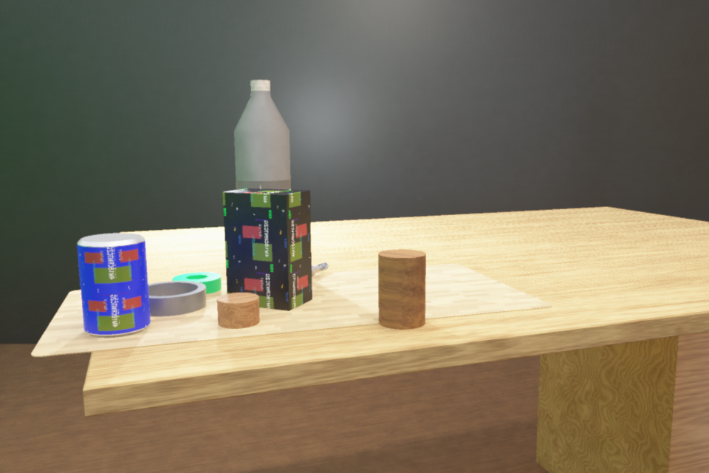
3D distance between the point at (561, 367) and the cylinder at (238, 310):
143.3cm
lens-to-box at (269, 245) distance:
81.2cm
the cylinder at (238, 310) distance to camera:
73.9cm
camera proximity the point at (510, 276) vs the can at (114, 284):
The can at (114, 284)
